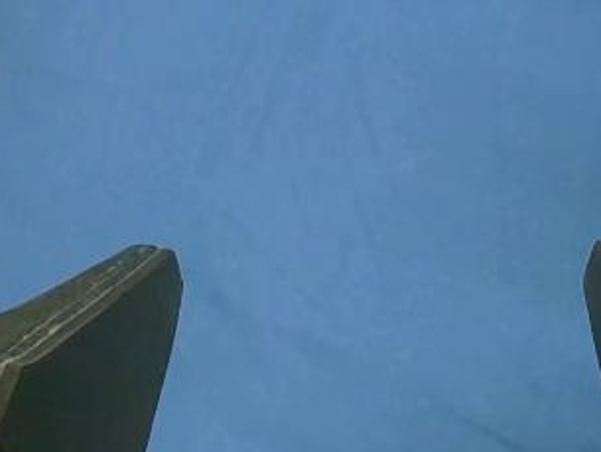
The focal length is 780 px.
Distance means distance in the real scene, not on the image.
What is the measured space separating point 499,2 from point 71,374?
1.096ft

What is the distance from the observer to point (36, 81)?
1.427ft

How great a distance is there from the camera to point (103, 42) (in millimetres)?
429

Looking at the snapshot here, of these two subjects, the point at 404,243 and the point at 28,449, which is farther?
the point at 404,243

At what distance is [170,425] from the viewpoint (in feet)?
1.285

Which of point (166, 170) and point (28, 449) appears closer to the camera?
point (28, 449)

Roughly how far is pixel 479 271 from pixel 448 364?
0.046 meters

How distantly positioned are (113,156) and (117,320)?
0.308 m

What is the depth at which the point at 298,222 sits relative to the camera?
391mm

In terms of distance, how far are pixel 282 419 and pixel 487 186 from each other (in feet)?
0.486

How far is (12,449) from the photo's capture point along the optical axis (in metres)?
0.092

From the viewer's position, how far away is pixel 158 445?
39.2cm

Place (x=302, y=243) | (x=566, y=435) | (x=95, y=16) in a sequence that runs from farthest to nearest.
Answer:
(x=95, y=16) > (x=302, y=243) > (x=566, y=435)

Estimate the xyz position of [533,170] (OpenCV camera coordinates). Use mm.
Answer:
(113, -27, 368)

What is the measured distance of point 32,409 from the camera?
0.317 feet

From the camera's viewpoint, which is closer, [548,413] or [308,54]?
[548,413]

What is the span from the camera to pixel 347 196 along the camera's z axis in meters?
0.387

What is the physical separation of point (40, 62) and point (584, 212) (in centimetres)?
30.0

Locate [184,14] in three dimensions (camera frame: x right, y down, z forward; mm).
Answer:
(-63, -115, 421)

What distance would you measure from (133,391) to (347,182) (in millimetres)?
267

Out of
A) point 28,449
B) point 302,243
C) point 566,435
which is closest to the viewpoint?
point 28,449

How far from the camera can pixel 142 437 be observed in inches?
5.42

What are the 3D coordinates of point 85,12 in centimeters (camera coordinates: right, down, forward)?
(-11.8, -11.8, 43.4)
